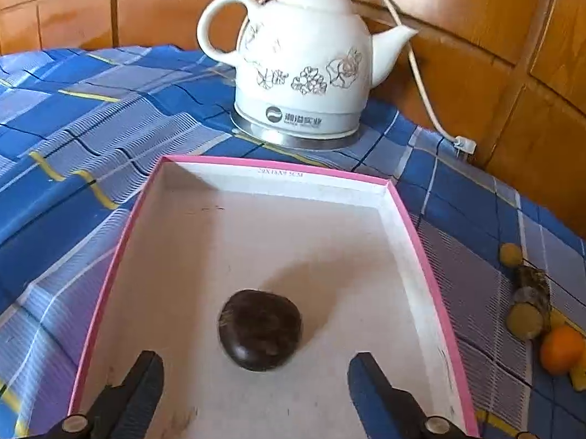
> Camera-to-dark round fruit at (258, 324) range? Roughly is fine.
It's about 16 cm away.
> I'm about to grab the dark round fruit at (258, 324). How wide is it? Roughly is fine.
That'd be about 4 cm.
